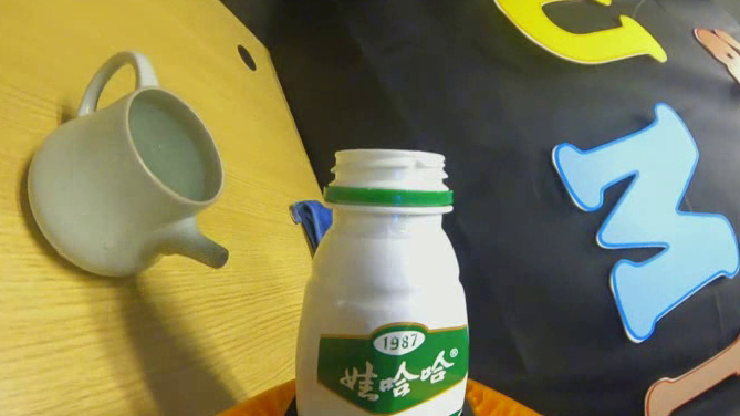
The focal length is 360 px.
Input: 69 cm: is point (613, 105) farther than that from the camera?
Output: Nope
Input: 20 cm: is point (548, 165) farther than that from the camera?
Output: Yep
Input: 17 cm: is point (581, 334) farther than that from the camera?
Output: Yep
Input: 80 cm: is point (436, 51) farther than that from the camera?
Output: Nope
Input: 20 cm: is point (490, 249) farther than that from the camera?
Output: Yep
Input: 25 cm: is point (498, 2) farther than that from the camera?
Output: Yep
